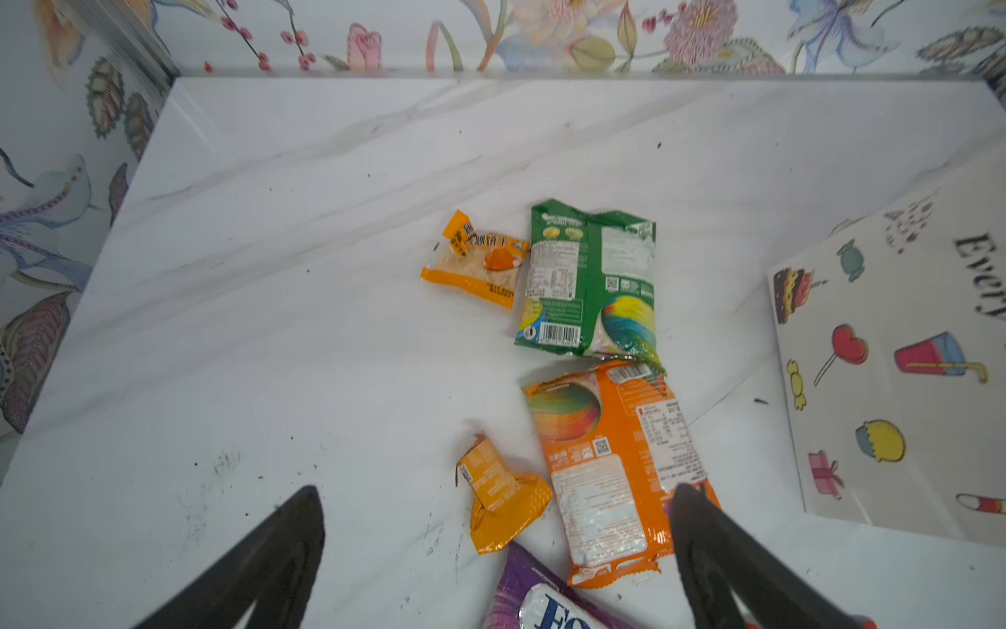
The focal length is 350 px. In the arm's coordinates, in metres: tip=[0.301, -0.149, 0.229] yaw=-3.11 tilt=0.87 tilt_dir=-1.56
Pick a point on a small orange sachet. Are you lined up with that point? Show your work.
Small orange sachet: pixel (511, 496)
Where the gripper would land if it went straight down: (488, 483)
Offset right in the image ≈ 0.018 m
Offset up in the image ≈ -0.009 m
Image right, in the arm's axes = (cos(yaw), sin(yaw)) = (cos(-3.11), sin(-3.11)) = (-1.000, -0.032)
Image up, in the arm's axes = (-sin(yaw), cos(yaw)) = (0.032, -1.000)
Move = offset right * image right + offset up * image up = 0.018 * (-1.000, -0.032) + (-0.009) * (0.032, -1.000) = (-0.018, 0.008) m
Goal = tip + move = (0.301, -0.149) + (-0.018, 0.008) = (0.283, -0.141) m
Length of the move = sqrt((-0.018)^2 + 0.008^2) = 0.01970 m
Lined up (within 0.02 m)? 0.01970 < 0.02, so yes
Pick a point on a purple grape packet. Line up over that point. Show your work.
Purple grape packet: pixel (536, 601)
Where the gripper would land if it went straight down: (488, 483)
Offset right in the image ≈ 0.034 m
Offset up in the image ≈ -0.069 m
Image right, in the arm's axes = (cos(yaw), sin(yaw)) = (cos(-3.11), sin(-3.11)) = (-1.000, -0.032)
Image up, in the arm's axes = (-sin(yaw), cos(yaw)) = (0.032, -1.000)
Move = offset right * image right + offset up * image up = 0.034 * (-1.000, -0.032) + (-0.069) * (0.032, -1.000) = (-0.036, 0.068) m
Goal = tip + move = (0.301, -0.149) + (-0.036, 0.068) = (0.265, -0.081) m
Length of the move = sqrt((-0.036)^2 + 0.068^2) = 0.077 m
Lined up already (within 0.02 m)? 0.077 >= 0.02, so no
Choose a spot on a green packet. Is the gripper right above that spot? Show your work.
Green packet: pixel (588, 295)
Where the gripper would land if it went straight down: (488, 483)
Offset right in the image ≈ 0.092 m
Offset up in the image ≈ 0.148 m
Image right, in the arm's axes = (cos(yaw), sin(yaw)) = (cos(-3.11), sin(-3.11)) = (-1.000, -0.032)
Image up, in the arm's axes = (-sin(yaw), cos(yaw)) = (0.032, -1.000)
Move = offset right * image right + offset up * image up = 0.092 * (-1.000, -0.032) + 0.148 * (0.032, -1.000) = (-0.087, -0.151) m
Goal = tip + move = (0.301, -0.149) + (-0.087, -0.151) = (0.214, -0.300) m
Length of the move = sqrt((-0.087)^2 + (-0.151)^2) = 0.174 m
Lined up (within 0.02 m)? 0.174 >= 0.02, so no
